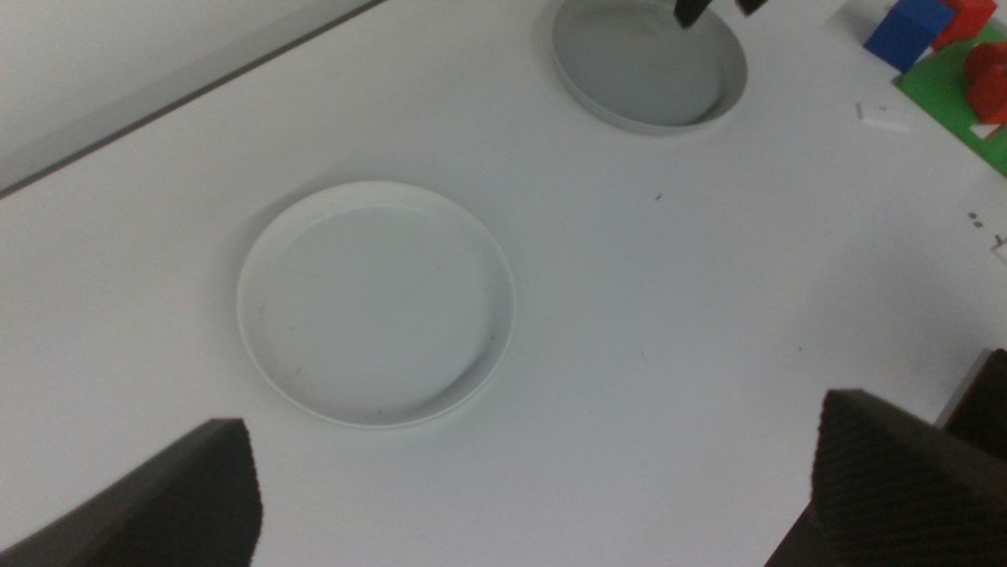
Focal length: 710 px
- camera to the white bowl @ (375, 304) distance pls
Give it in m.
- 0.505 m
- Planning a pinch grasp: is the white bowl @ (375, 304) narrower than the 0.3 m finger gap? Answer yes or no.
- yes
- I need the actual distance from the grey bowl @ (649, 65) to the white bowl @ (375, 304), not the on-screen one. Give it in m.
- 0.358 m
